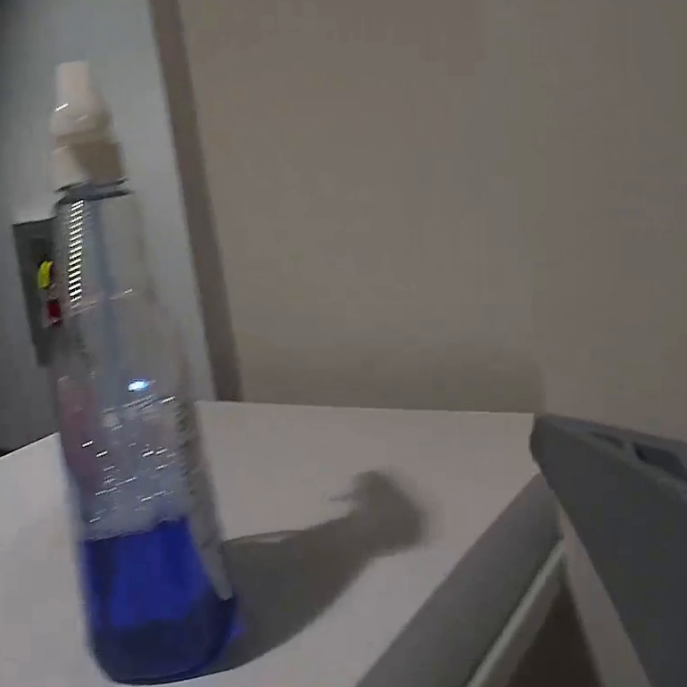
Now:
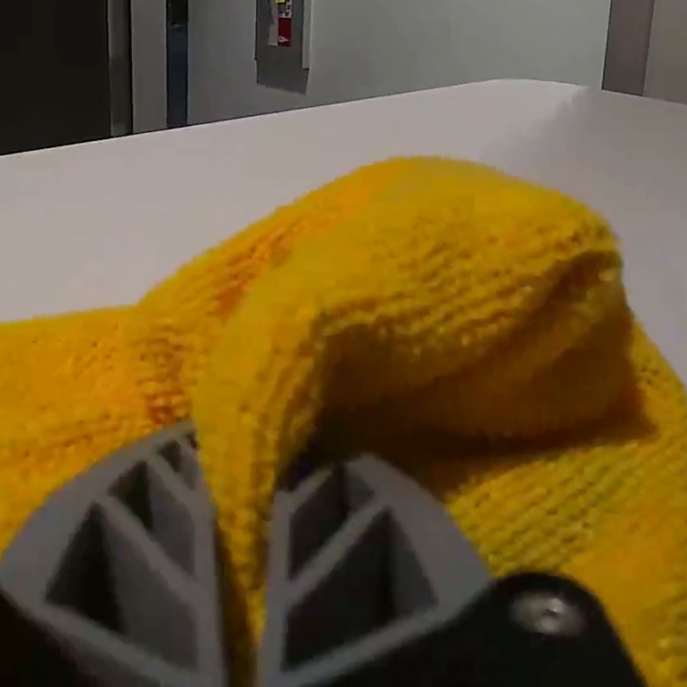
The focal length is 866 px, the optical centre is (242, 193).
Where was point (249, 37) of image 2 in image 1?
[23, 323]
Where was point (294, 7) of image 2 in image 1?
[57, 289]
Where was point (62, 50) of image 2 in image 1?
out of view
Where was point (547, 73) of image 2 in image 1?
hidden
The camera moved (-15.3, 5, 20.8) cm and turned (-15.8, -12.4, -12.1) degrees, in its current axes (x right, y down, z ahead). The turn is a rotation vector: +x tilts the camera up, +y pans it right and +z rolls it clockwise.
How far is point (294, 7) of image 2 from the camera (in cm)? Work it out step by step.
Same point in image 1: (57, 289)
Lens distortion: small
With the camera's turn undone = (57, 289) rotated by (15.8, 12.4, 12.1) degrees = (255, 29)
Parallax in x = 255 − 294 = -39 px
Pixels from centre = 255 − 242 = 13 px
Depth = (focal length × move right − pixels from centre × move ahead) ÷ parallax = (866 × (-15.3) − 13 × 20.8) ÷ (-39) = (-13249.8 − 270.4) ÷ (-39) = -13520.2 ÷ (-39) = 346.7 cm
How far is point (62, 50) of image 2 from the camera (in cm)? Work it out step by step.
Same point in image 1: out of view, so can't triangulate
Depth by eye ≈ 135.2 cm
